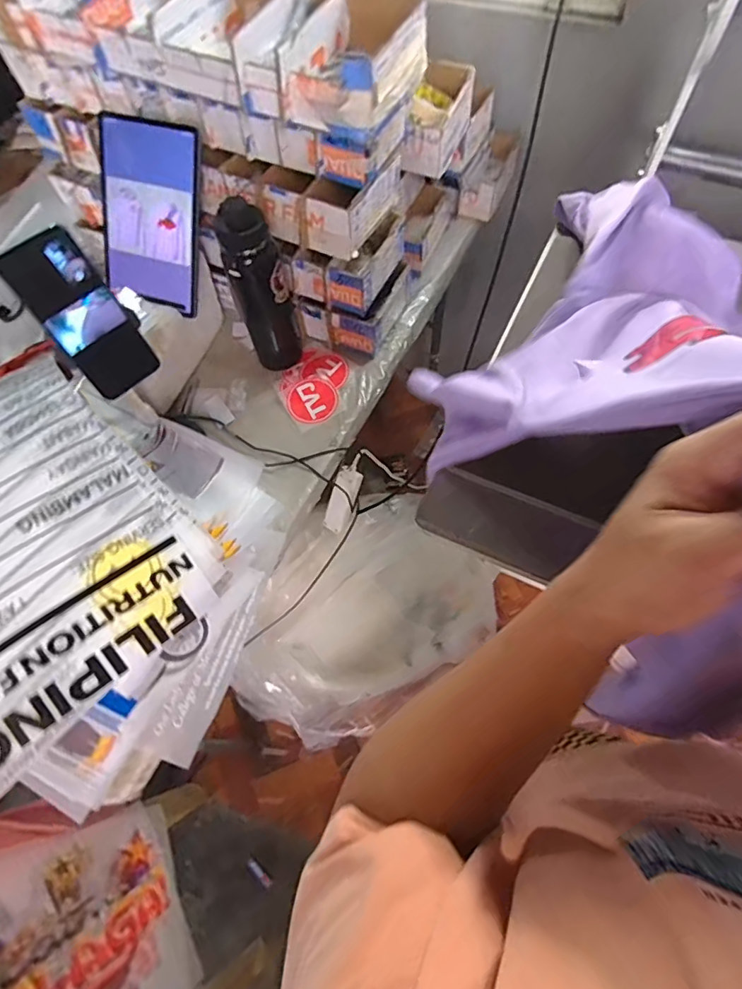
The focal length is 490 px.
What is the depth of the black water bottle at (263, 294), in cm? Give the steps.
Edge pixels: (230, 196), (288, 369)
Real span ≈ 27.6 cm
Span in the image = √((288 − 230)² + (369 − 196)²) = 182 px
Distance from the camera = focal length × real span ÷ span in the image = 490 × 27.6 ÷ 182 = 74.3 cm
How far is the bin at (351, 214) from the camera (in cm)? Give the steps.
Edge pixels: (303, 246), (398, 154)
Real span ≈ 19.4 cm
Span in the image = √((398 − 303)² + (246 − 154)²) = 132 px
Distance from the camera = focal length × real span ÷ span in the image = 490 × 19.4 ÷ 132 = 72.0 cm
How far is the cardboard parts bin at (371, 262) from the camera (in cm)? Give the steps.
Edge pixels: (395, 214), (335, 309)
Real span ≈ 18.0 cm
Span in the image = √((395 − 335)² + (309 − 214)²) = 112 px
Distance from the camera = focal length × real span ÷ span in the image = 490 × 18.0 ÷ 112 = 78.8 cm
